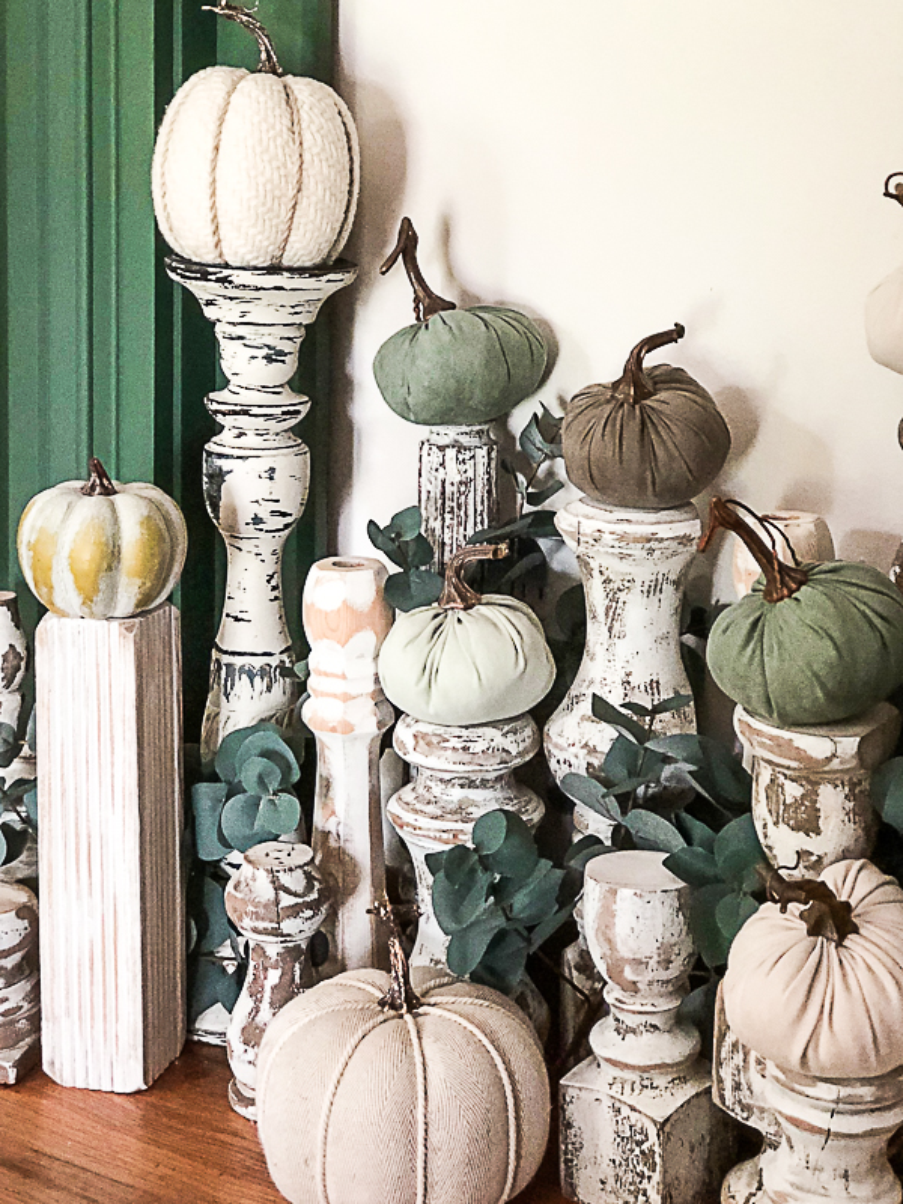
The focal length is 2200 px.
I'm curious how wide the dark brown velvet pumpkin at (644, 435) is.
A. 0.09 m
B. 0.18 m
C. 0.06 m
D. 0.13 m
A.
How far should the jaws open to grab the green velvet pumpkin at (456, 355)?
A. 0.03 m
B. 0.01 m
C. 0.11 m
D. 0.06 m
C.
will need to grip the white striped wooden block at (109, 848), how wide is it
A. 0.08 m
B. 0.16 m
C. 0.32 m
A.
